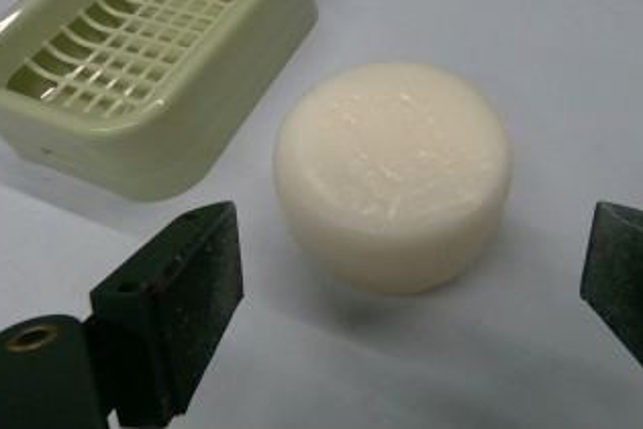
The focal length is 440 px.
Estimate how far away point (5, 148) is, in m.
0.17
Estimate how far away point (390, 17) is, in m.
0.20
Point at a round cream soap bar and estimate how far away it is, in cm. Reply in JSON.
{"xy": [394, 172], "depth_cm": 11.0}
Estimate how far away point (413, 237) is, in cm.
10.3
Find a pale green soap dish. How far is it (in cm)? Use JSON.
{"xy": [141, 64], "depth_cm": 16.6}
